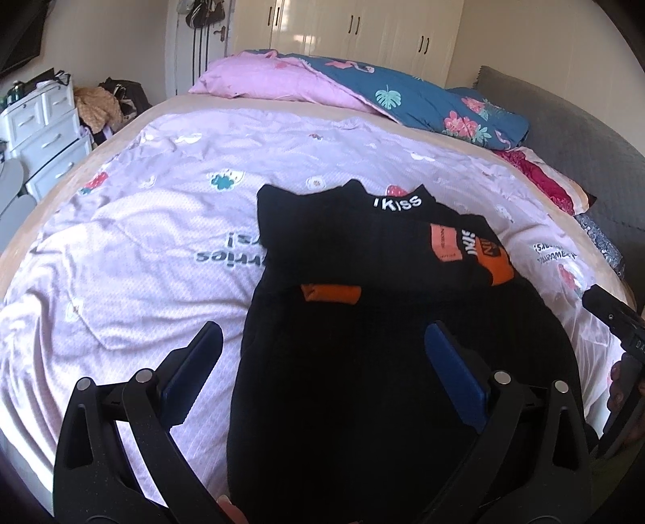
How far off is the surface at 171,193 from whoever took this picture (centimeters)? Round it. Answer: 30 centimeters
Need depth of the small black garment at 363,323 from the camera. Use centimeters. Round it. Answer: 22 centimeters
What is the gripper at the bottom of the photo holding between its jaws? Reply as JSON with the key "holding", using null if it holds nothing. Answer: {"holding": null}
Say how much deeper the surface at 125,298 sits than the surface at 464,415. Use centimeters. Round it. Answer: 14 centimeters
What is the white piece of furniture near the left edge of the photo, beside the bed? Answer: A chest of drawers
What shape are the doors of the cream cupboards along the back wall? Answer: Rectangular
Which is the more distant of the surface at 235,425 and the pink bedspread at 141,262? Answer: the pink bedspread at 141,262
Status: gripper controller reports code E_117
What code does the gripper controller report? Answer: The gripper controller reports code E_117.
